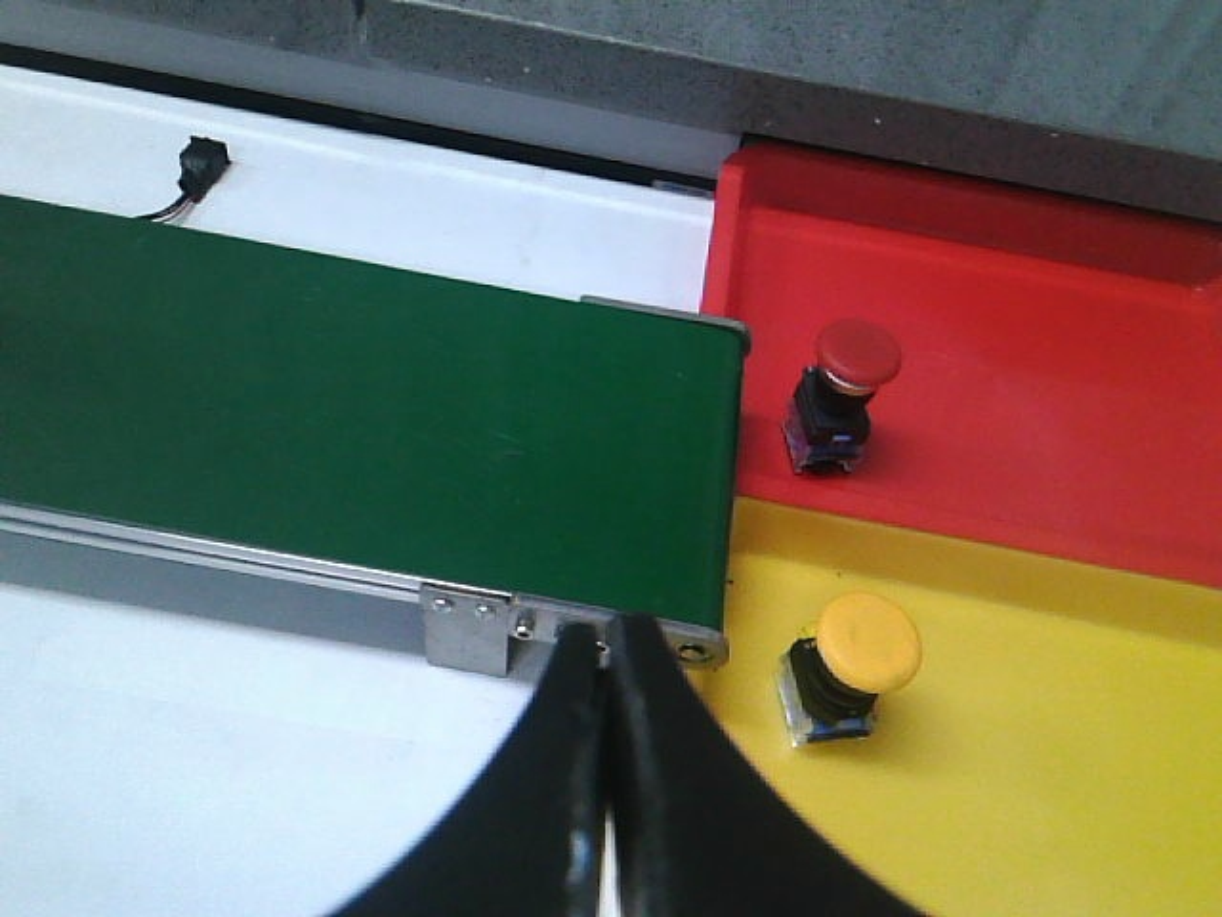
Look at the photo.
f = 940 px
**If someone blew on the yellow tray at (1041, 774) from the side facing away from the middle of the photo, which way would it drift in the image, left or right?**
left

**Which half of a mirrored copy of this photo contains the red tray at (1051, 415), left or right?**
left

